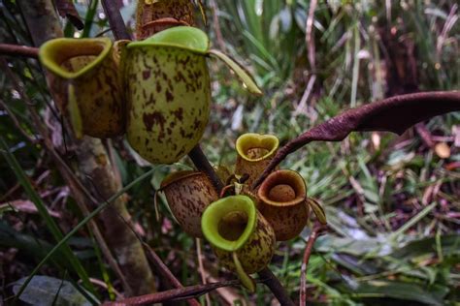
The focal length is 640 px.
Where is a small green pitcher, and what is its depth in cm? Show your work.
Pixel: (170, 92)
Endpoints: (153, 163), (185, 26)
Size in pixels = √((185 − 153)² + (163 − 26)²) = 141 px
Actual size ≈ 7.8 cm
Distance from the camera = focal length × actual size ÷ size in pixels = 640 × 7.8 ÷ 141 = 35.4 cm
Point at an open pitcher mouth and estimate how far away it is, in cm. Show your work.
Pixel: (178, 39)
Endpoints: (128, 45), (209, 40)
Size in pixels = √((209 − 128)² + (45 − 40)²) = 81 px
Actual size ≈ 4.5 cm
Distance from the camera = focal length × actual size ÷ size in pixels = 640 × 4.5 ÷ 81 = 35.6 cm
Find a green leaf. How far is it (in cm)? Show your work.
Pixel: (82, 225)
Endpoints: (17, 292), (155, 168)
Size in pixels = √((155 − 17)² + (292 − 168)²) = 186 px
Actual size ≈ 14.2 cm
Distance from the camera = focal length × actual size ÷ size in pixels = 640 × 14.2 ÷ 186 = 48.9 cm
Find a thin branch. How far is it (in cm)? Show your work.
Pixel: (205, 167)
Endpoints: (192, 149), (221, 189)
Size in pixels = √((221 − 192)² + (189 − 149)²) = 49 px
Actual size ≈ 3.2 cm
Distance from the camera = focal length × actual size ÷ size in pixels = 640 × 3.2 ÷ 49 = 41.8 cm
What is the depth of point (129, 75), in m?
0.356
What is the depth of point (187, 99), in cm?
35.6
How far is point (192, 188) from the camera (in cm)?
40.7
